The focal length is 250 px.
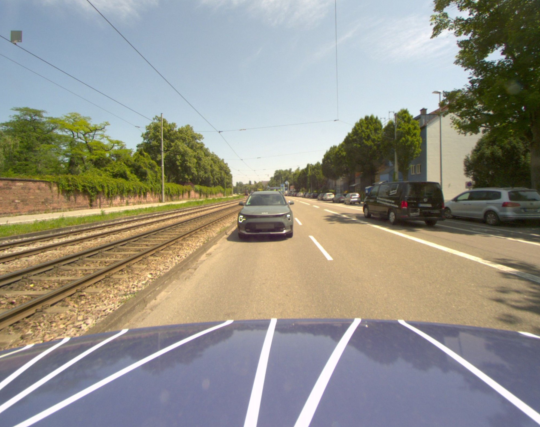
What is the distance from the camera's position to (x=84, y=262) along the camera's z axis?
623 cm

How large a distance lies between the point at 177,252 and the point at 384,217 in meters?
9.28

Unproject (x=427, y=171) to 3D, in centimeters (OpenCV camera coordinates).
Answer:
(1847, -498, 2842)

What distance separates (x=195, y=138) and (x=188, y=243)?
56635 mm

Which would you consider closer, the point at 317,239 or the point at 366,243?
the point at 366,243

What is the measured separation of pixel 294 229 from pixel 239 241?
315cm

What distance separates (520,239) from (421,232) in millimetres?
2901

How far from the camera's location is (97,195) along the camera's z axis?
2014 cm

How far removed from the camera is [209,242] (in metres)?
7.47

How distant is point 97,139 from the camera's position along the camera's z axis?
36.6 meters

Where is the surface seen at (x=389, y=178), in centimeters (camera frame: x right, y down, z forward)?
(1613, -477, 3277)

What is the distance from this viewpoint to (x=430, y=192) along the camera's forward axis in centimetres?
983

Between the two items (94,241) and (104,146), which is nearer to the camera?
(94,241)

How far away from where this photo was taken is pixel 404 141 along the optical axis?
26.5 m

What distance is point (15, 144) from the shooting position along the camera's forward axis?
26463 millimetres

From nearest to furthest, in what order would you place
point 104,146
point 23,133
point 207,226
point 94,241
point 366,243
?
point 366,243 < point 94,241 < point 207,226 < point 104,146 < point 23,133

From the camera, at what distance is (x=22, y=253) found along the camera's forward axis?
7.49 metres

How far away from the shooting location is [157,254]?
683cm

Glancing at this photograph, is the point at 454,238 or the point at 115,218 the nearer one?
the point at 454,238

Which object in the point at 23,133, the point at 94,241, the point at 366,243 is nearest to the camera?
the point at 366,243

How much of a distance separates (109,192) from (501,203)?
86.2 ft

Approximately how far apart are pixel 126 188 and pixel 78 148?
20.8m

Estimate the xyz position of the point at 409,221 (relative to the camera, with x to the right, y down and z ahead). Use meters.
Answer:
(5.37, 0.29, 9.47)
